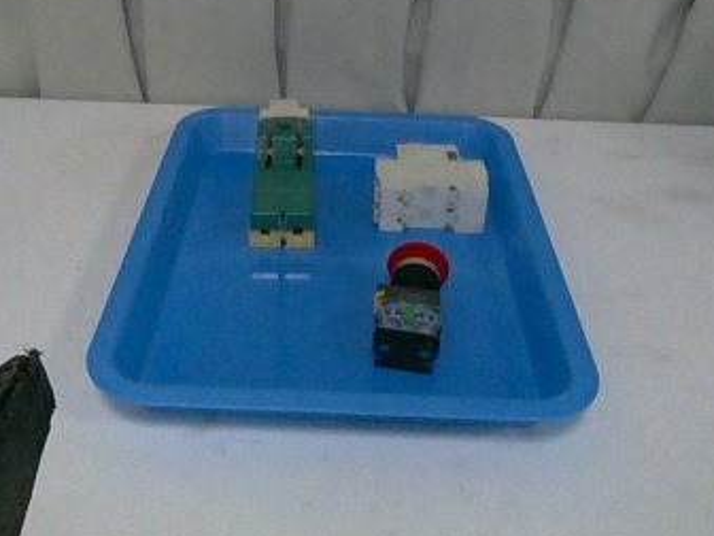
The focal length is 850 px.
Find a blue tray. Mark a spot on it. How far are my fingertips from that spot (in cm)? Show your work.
Where the fingertips would meet: at (377, 364), depth ~ 10.2 cm
Blue tray: at (215, 322), depth ~ 50.4 cm
Ahead = object depth - fingertip depth = 50.4 - 10.2 = 40.2 cm
Right of the fingertips ~ -6.1 cm
Down from the fingertips ~ 6.0 cm
Total distance = sqrt(ahead**2 + right**2 + down**2) = sqrt(40.2**2 + (-6.1)**2 + 6.0**2) = 41.1 cm
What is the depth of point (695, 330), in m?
0.508
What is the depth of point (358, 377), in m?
0.465
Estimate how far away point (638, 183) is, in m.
0.655
